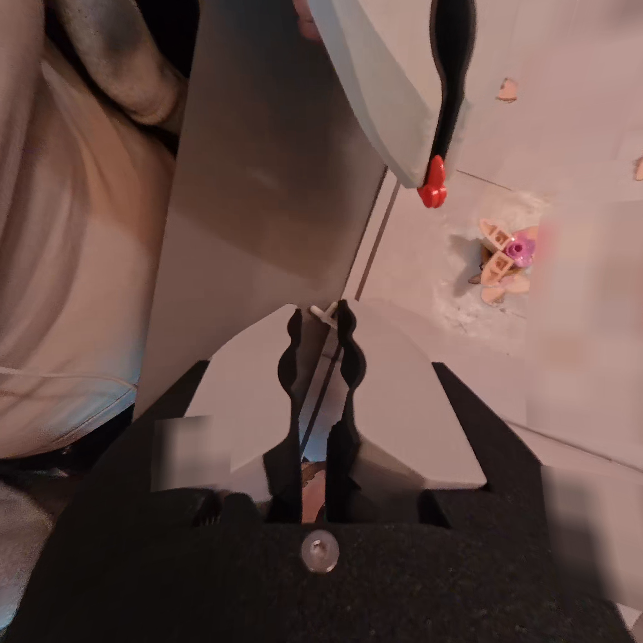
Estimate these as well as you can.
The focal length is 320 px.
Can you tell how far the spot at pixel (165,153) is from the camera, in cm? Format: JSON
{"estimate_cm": 22.7}
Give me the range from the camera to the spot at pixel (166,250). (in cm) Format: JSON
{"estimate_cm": 14.8}
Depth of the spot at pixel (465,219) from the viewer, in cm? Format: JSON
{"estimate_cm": 14.9}
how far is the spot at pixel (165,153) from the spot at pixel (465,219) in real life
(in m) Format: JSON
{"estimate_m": 0.205}
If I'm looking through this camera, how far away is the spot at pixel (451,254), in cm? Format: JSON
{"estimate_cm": 14.8}
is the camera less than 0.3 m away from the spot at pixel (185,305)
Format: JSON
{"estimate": true}
